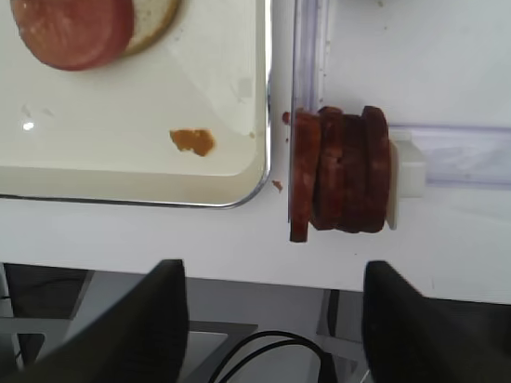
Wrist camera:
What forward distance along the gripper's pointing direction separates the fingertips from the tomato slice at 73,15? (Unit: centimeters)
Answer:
13.2 cm.
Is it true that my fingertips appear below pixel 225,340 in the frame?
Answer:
No.
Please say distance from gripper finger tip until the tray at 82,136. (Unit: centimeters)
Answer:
19.1 cm.
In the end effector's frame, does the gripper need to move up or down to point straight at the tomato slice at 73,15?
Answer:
Up.
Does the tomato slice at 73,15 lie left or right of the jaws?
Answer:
Left.
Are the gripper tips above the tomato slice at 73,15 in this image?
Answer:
No.
